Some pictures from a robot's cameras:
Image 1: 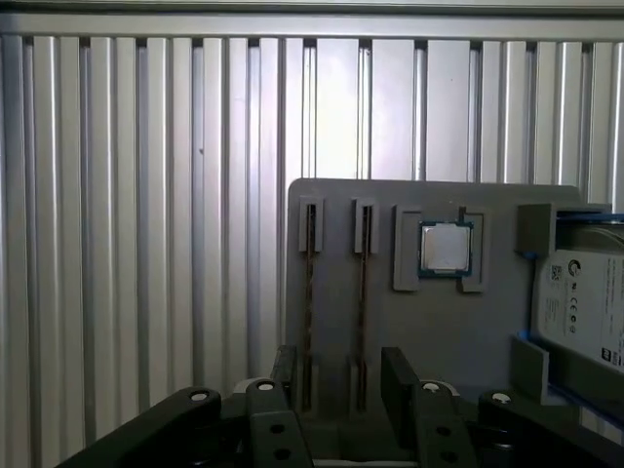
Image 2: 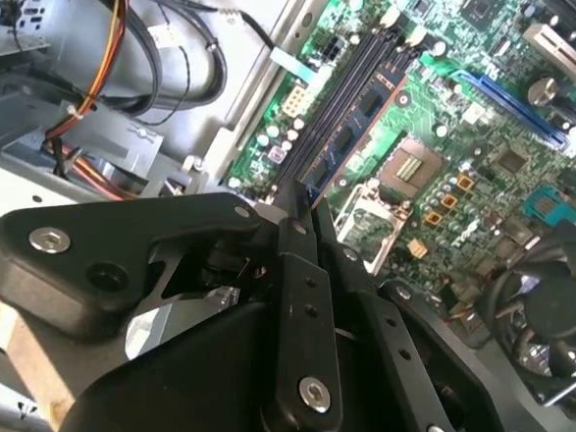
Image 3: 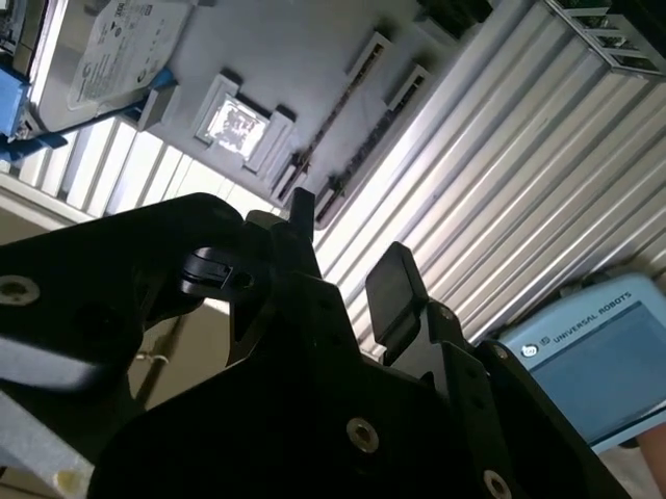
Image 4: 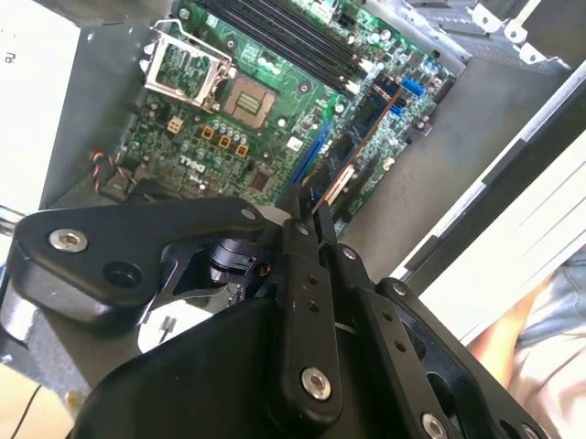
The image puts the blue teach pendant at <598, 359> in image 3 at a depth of 41.5 cm.
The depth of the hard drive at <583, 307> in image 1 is 21.7 cm.
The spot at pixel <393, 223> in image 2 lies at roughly 31.7 cm from the camera.
